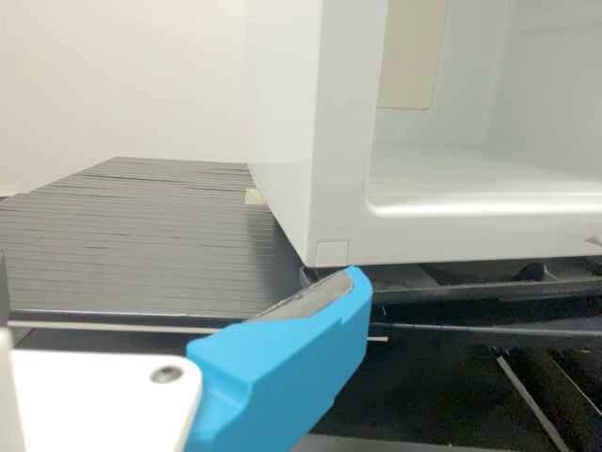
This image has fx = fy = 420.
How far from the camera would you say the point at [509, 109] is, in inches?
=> 19.9 inches.
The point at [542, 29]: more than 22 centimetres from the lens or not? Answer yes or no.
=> Yes.
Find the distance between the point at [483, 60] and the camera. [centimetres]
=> 51.3 centimetres.
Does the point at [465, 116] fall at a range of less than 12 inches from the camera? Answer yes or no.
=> No.
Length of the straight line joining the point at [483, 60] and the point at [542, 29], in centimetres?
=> 7.1 centimetres.
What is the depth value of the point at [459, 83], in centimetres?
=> 52.1 centimetres.
